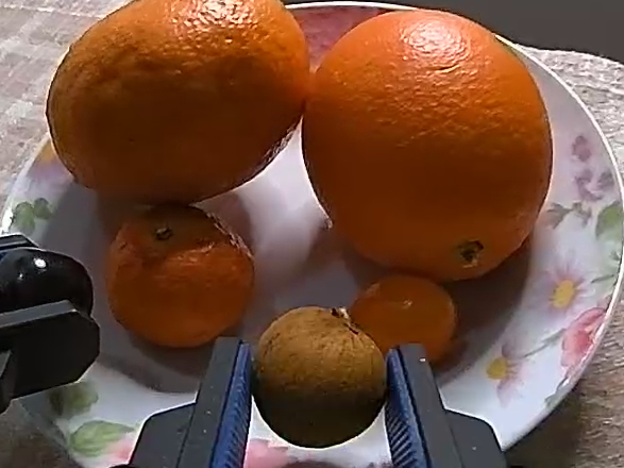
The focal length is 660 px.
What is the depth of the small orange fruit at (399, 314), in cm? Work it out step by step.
True span ≈ 2.6 cm
Edge pixels: (351, 306), (457, 324)
Span in pixels = √((457 − 351)² + (324 − 306)²) = 108 px
Distance from the camera = focal length × true span ÷ span in pixels = 660 × 2.6 ÷ 108 = 15.9 cm
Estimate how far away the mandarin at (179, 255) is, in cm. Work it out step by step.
True span ≈ 3.7 cm
Edge pixels: (179, 205), (179, 349)
Span in pixels = 349 − 205 = 144 px
Distance from the camera = focal length × true span ÷ span in pixels = 660 × 3.7 ÷ 144 = 17.0 cm
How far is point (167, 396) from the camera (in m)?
0.158
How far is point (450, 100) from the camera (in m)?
0.143
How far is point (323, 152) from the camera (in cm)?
16.0
